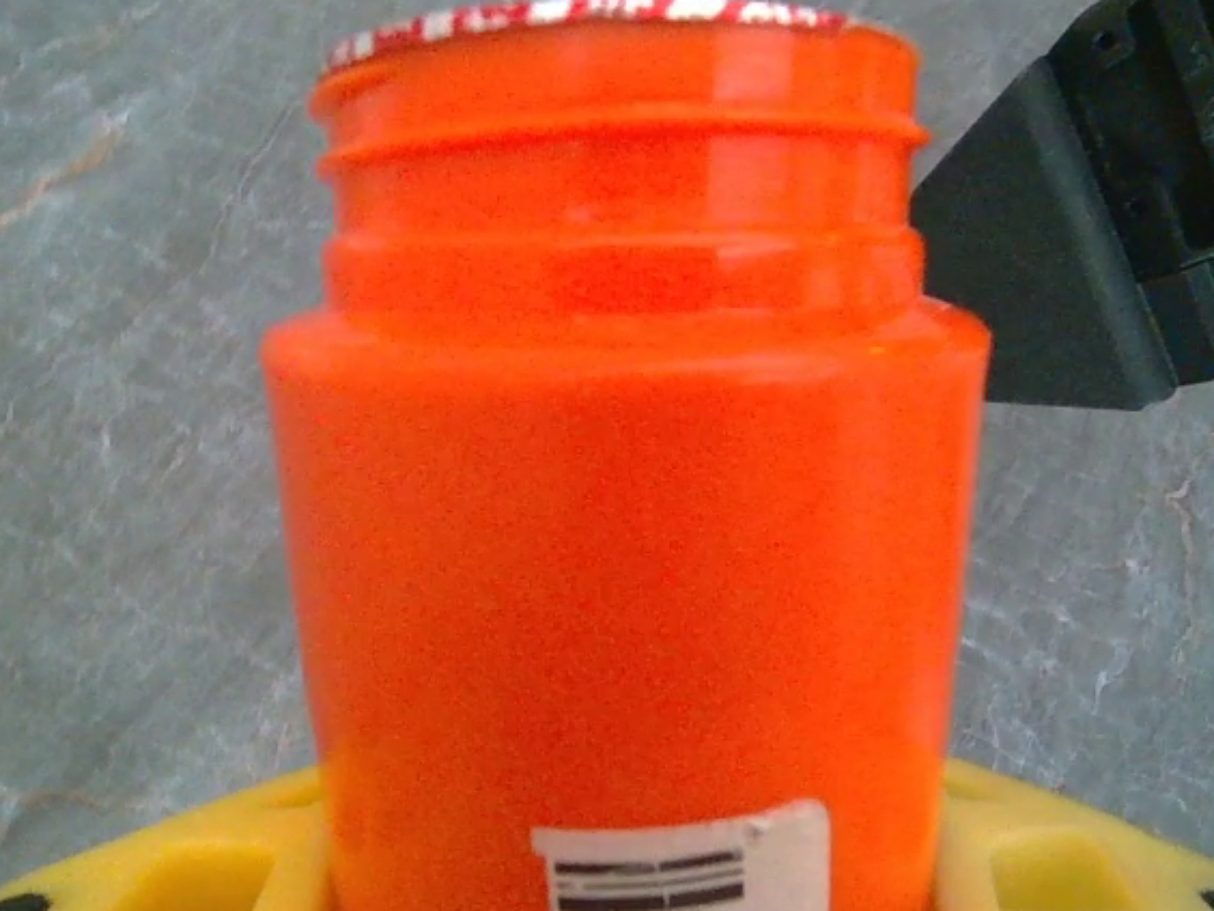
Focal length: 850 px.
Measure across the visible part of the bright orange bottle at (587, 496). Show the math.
Real size ≈ 4.6 cm
Edge pixels: (283, 496), (971, 496)
Apparent size = 971 - 283 = 688 px
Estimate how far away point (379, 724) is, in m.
0.05
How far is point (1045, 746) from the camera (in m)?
0.24
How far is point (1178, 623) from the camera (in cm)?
27.0
